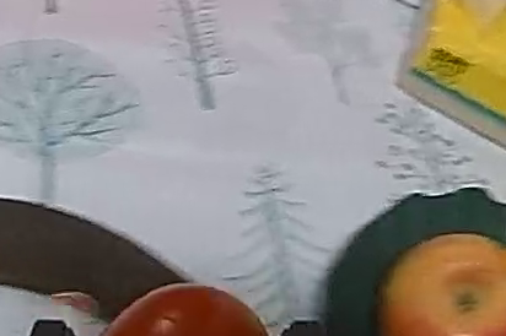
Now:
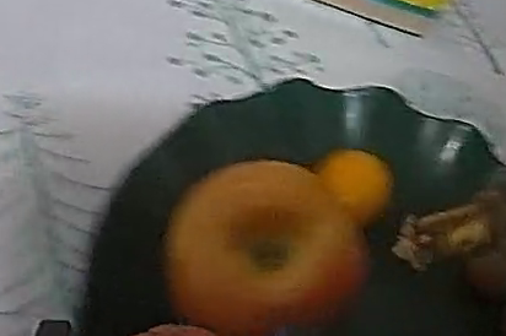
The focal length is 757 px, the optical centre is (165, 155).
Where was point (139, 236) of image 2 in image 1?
[360, 282]
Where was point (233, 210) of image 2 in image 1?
[444, 264]
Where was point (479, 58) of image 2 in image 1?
out of view
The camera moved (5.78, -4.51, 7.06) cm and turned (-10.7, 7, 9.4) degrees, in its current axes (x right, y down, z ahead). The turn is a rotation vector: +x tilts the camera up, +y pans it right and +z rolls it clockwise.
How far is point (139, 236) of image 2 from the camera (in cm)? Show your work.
Same point in image 1: (360, 282)
Lens distortion: too large to triangulate
Depth by eye: about 26.2 cm
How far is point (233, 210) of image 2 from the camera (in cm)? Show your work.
Same point in image 1: (444, 264)
Lens distortion: too large to triangulate
Depth by eye: about 23.5 cm
